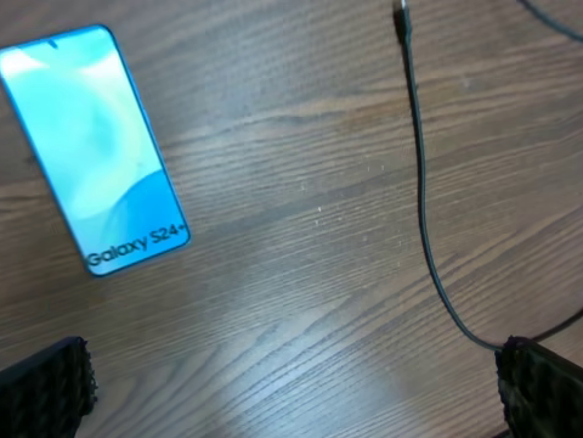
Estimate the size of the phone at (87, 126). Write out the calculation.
True span ~ 15.6 cm
Endpoints: (48, 37), (145, 259)
Apparent span = sqrt((145 - 48)**2 + (259 - 37)**2) = 242 px
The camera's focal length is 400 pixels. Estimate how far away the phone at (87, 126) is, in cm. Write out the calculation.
Depth = focal length * true span / apparent span = 400 * 15.6 / 242 = 25.8 cm
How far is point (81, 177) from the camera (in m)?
0.26
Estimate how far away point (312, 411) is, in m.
0.34
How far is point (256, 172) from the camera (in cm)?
30.2
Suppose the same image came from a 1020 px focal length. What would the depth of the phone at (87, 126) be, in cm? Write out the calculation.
Depth = focal length * true span / apparent span = 1020 * 15.6 / 242 = 65.8 cm
